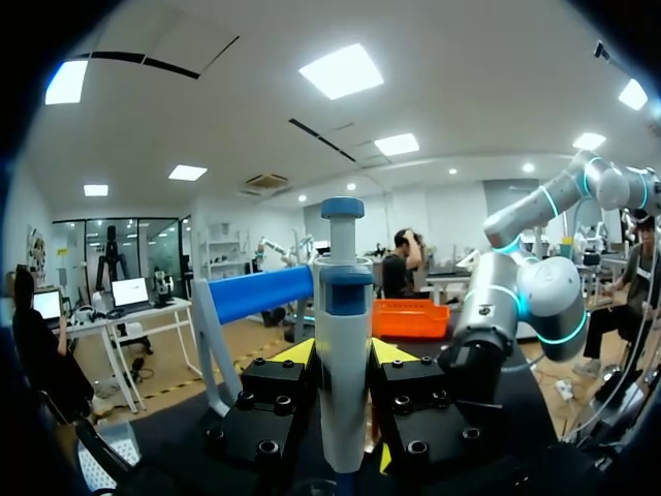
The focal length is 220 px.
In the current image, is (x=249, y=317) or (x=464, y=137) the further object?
(x=249, y=317)

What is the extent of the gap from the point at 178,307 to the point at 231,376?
1558 millimetres

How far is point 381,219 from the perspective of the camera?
566.6 cm

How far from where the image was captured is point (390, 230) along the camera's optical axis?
5.590 metres

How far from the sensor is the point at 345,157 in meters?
3.500

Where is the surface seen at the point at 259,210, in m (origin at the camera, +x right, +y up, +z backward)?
(-2.168, 1.288, -5.463)

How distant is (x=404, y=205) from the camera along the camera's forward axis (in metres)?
5.299

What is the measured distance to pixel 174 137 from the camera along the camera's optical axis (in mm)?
1827

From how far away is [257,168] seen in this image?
3.447 metres

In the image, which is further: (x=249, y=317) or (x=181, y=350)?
(x=249, y=317)

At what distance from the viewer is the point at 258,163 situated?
127.87 inches

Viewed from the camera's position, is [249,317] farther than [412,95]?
Yes

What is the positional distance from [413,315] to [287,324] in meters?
2.832

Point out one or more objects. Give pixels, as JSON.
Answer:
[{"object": "pipette", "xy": [343, 362]}]

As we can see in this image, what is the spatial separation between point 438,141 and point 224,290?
359.3cm

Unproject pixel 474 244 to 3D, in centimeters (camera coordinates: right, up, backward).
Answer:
(327.5, 35.2, -468.5)

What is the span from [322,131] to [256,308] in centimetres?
282.8

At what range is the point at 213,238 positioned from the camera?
13.874 ft
